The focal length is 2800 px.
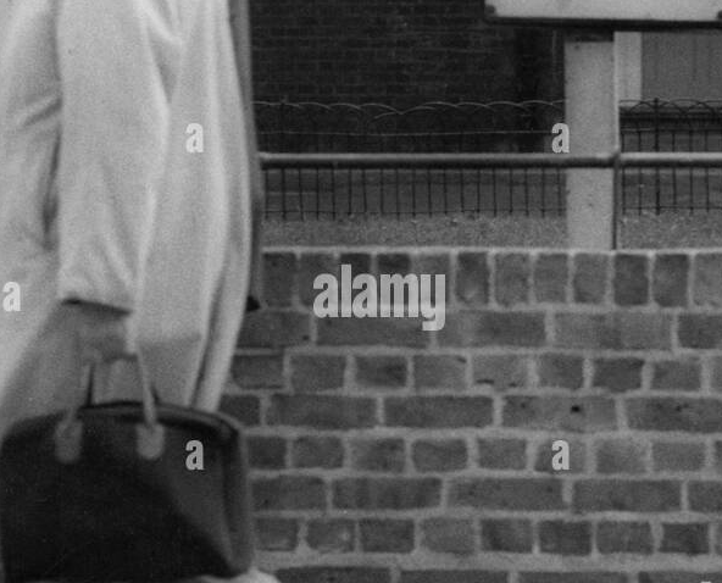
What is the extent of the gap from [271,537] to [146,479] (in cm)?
165

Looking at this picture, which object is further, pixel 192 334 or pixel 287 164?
pixel 287 164

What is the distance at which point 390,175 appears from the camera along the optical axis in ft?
54.0

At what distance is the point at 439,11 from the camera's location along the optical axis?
18.5 meters

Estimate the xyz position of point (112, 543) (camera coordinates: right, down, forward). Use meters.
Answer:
(-0.48, 0.49, 5.42)

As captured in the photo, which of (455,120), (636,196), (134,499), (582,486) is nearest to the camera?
(134,499)

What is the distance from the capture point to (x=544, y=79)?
18.3 metres

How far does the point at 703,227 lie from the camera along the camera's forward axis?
508 inches

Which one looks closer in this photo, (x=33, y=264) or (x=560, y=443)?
(x=33, y=264)

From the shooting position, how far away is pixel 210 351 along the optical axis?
586cm

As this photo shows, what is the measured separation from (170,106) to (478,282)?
5.48 ft

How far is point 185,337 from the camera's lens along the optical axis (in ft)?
18.7

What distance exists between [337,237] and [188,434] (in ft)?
23.7

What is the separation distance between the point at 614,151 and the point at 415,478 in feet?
3.22

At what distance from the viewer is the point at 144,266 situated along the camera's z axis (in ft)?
18.1

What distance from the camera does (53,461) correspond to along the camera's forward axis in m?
5.42

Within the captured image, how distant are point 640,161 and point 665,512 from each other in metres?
0.88

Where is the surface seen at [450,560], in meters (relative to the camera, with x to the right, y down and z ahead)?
(0.22, 0.67, 6.99)

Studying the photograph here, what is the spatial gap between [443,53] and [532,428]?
1165 cm

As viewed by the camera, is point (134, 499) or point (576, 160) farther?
point (576, 160)

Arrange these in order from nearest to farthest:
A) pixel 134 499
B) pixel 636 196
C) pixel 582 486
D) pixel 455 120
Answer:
pixel 134 499 < pixel 582 486 < pixel 636 196 < pixel 455 120

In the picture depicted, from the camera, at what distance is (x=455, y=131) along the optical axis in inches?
716

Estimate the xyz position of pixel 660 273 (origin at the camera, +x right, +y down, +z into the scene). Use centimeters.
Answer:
(74, -4, 695)
